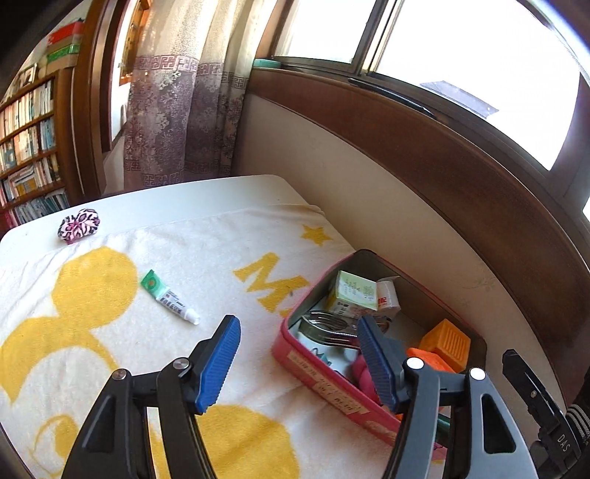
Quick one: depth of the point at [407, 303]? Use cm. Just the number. 28.9
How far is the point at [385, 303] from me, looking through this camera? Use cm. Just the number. 25.6
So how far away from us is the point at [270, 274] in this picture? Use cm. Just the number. 30.4
